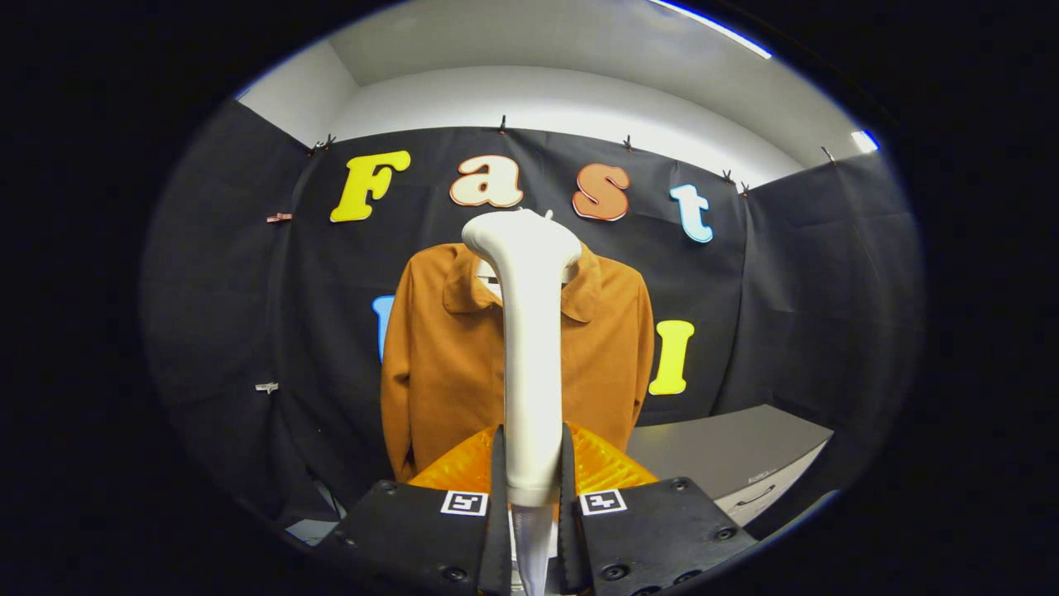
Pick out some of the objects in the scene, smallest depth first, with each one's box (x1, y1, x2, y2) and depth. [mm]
- brown shirt: [381, 243, 654, 482]; 380 mm
- yellow letter: [330, 151, 410, 222]; 744 mm
- yellow letter: [450, 155, 523, 208]; 804 mm
- brown letter: [573, 164, 630, 221]; 849 mm
- blue letter: [669, 185, 713, 243]; 879 mm
- yellow letter: [649, 320, 694, 395]; 898 mm

